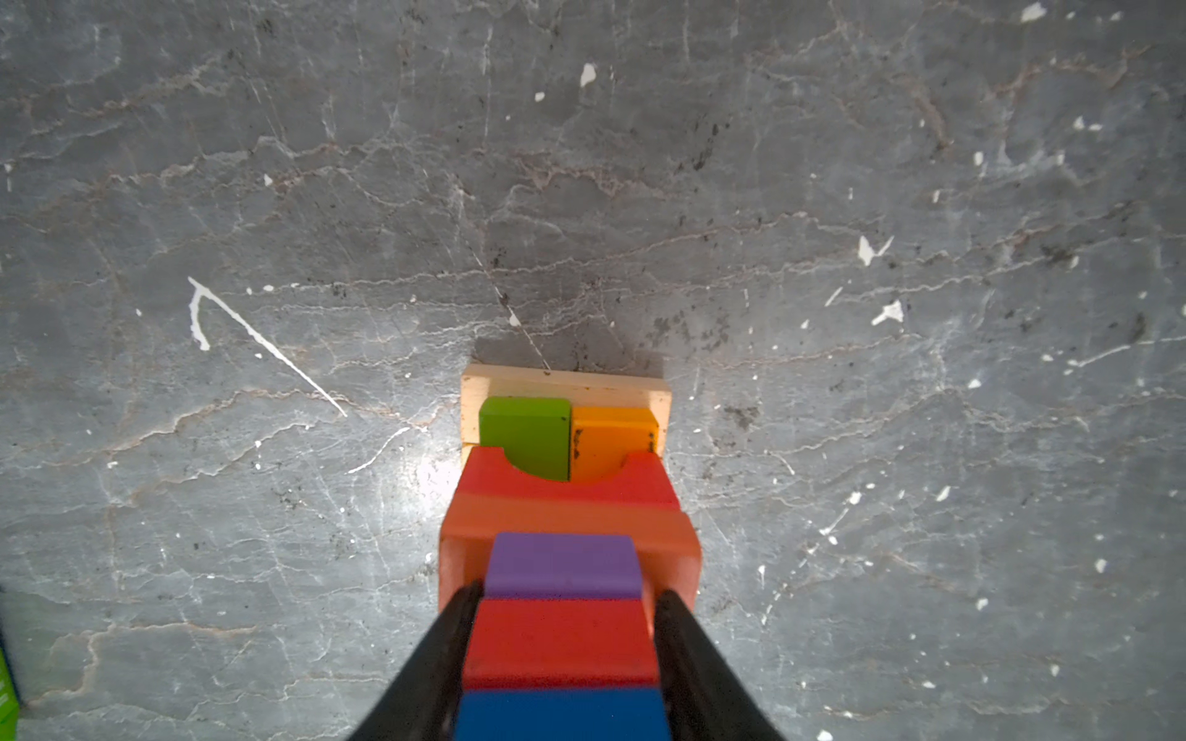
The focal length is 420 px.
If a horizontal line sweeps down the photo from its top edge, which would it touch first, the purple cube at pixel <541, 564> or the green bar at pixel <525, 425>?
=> the green bar
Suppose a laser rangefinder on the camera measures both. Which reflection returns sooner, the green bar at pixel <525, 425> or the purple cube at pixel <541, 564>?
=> the purple cube
